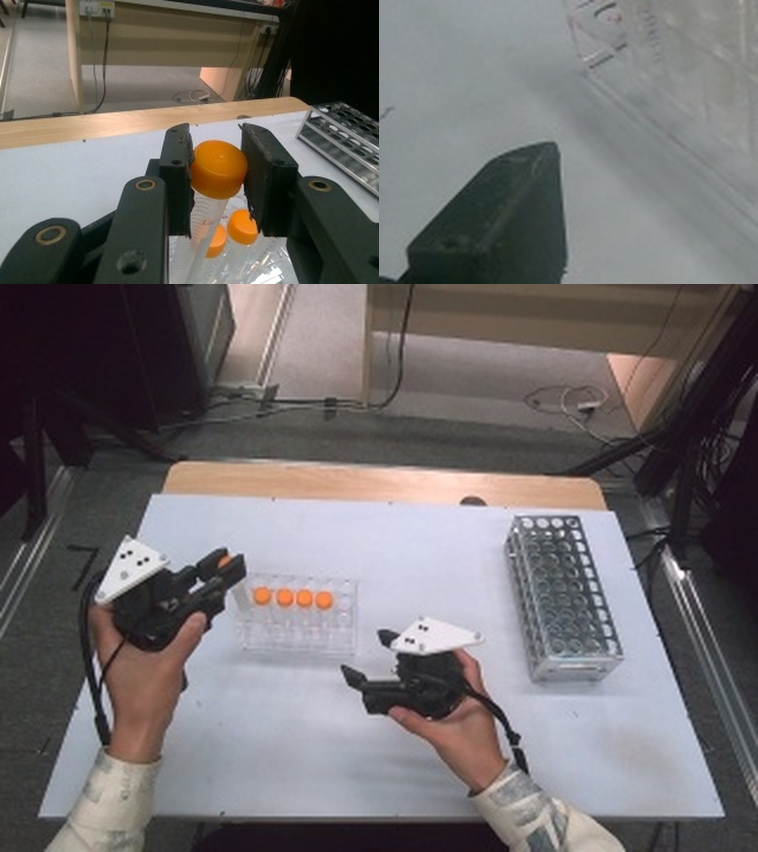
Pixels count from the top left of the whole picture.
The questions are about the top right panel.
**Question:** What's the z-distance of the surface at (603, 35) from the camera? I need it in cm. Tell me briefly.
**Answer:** From the viewpoint of this photo, the surface at (603, 35) is 25.1 cm away.

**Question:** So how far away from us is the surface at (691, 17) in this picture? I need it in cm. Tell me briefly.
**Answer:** From the lens, the surface at (691, 17) is about 18.0 cm away.

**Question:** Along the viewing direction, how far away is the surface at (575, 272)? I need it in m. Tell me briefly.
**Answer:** From the lens, the surface at (575, 272) is about 0.206 m away.

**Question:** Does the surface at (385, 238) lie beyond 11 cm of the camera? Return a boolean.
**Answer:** True

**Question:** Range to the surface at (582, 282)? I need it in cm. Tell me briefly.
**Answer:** In this image, the depth of the surface at (582, 282) is roughly 20.1 cm.

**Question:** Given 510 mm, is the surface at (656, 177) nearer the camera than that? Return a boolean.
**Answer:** True

